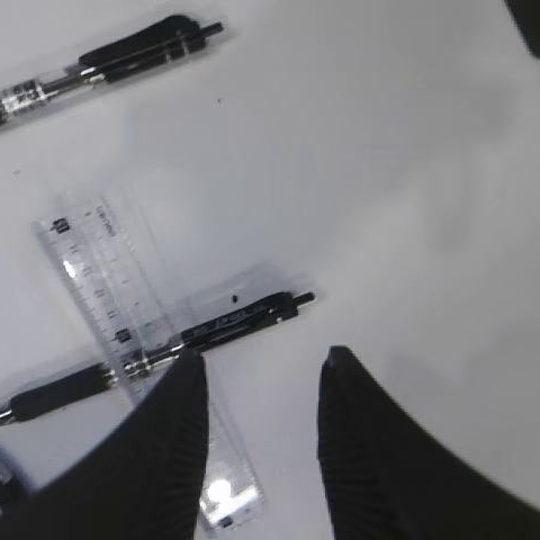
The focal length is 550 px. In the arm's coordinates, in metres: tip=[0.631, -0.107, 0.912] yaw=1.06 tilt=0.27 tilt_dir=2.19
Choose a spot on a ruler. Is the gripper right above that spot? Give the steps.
Ruler: pixel (101, 276)
Where the gripper would land: (223, 259)
Offset right in the image ≈ -0.048 m
Offset up in the image ≈ -0.003 m
Image right, in the arm's axes = (cos(yaw), sin(yaw)) = (cos(1.06), sin(1.06)) = (0.489, 0.872)
Image up, in the arm's axes = (-sin(yaw), cos(yaw)) = (-0.872, 0.489)
Move = offset right × image right + offset up × image up = -0.048 × (0.489, 0.872) + (-0.003) × (-0.872, 0.489) = (-0.021, -0.043) m
Goal = tip + move = (0.631, -0.107) + (-0.021, -0.043) = (0.610, -0.150) m
Distance to move = √((-0.021)² + (-0.043)²) = 0.048 m
Lined up (within 0.02 m)? 0.048 ≥ 0.02, so no
